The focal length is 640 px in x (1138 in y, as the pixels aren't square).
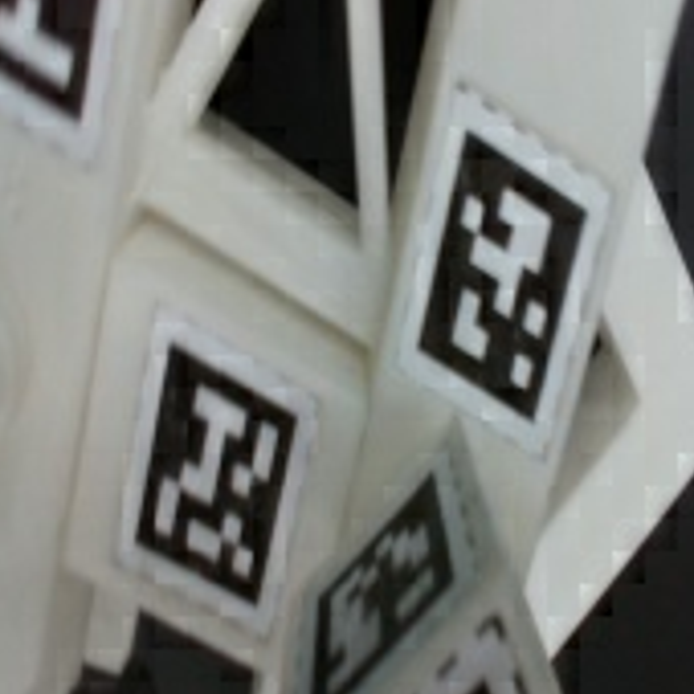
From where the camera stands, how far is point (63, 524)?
0.344ft

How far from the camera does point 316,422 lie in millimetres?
102

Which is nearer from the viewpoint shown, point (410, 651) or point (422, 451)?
point (410, 651)

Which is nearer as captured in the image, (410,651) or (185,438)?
(410,651)

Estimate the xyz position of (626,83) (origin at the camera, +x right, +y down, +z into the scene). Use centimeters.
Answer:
(4.1, -2.2, 9.3)

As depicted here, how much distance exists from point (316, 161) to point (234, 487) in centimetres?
9.0

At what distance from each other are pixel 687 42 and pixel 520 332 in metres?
0.117

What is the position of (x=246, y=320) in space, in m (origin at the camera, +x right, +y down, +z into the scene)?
(-0.016, -0.002, 0.102)

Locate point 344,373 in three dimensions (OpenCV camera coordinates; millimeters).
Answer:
(0, 2, 104)

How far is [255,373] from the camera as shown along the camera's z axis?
3.99 inches

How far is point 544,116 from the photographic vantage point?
94 millimetres

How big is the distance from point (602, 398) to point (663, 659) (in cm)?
6.8

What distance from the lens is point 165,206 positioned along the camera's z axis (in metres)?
0.104

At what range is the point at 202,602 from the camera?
10.7 cm

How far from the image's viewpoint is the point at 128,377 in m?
0.102

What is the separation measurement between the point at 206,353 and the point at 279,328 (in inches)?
0.45

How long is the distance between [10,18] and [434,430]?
0.069m

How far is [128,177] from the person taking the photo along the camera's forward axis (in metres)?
0.100

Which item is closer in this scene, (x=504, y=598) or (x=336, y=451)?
(x=504, y=598)

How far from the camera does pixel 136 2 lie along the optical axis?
93 millimetres
